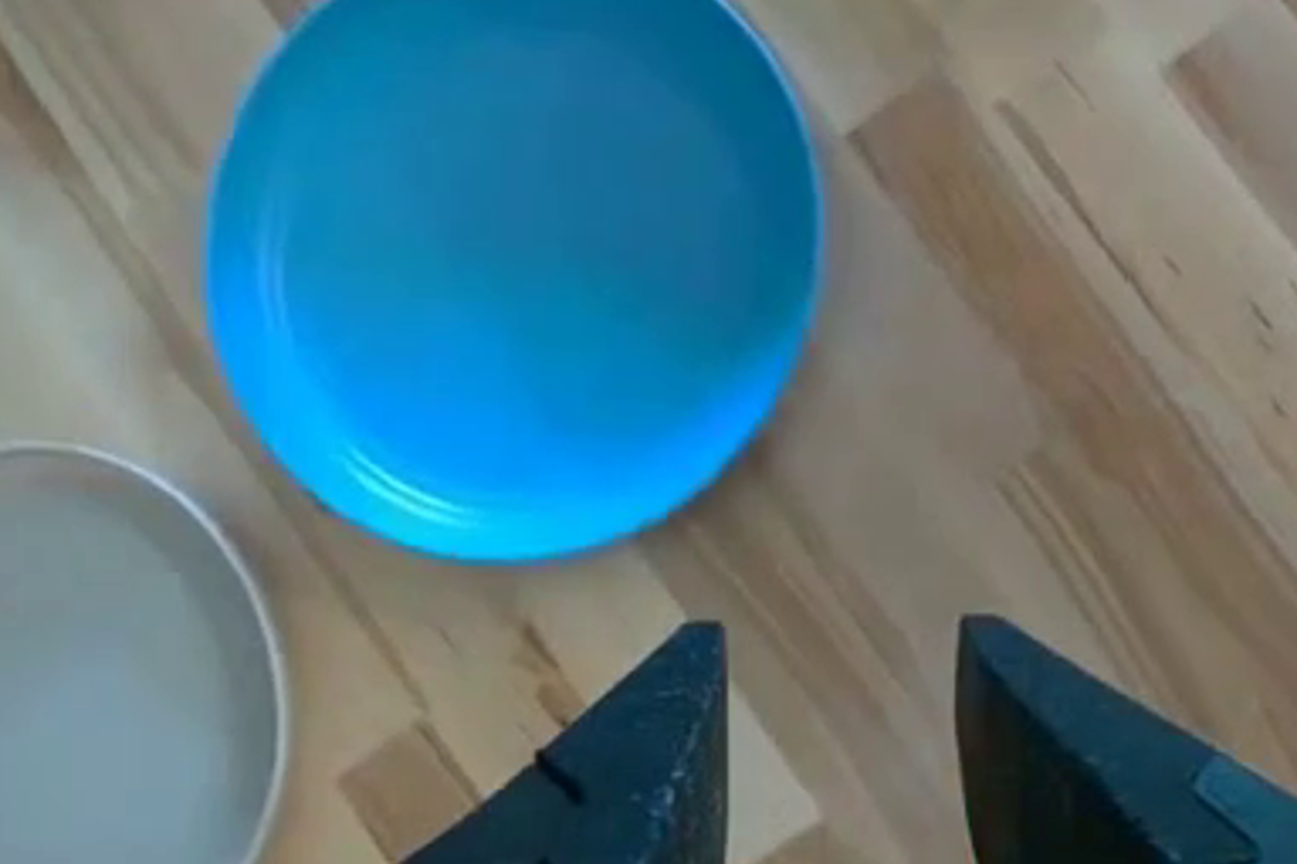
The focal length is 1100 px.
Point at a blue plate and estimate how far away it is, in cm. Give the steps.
Position in the image: (513, 204)
Opposite edges: (211, 242), (821, 242)
Size in pixels = 821 - 211 = 610 px
True size ~ 19.8 cm
Depth = focal length * true size / size in pixels = 1100 * 19.8 / 610 = 35.7 cm
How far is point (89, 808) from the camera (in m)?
0.384
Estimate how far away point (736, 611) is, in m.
0.358
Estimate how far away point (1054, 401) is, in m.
0.347
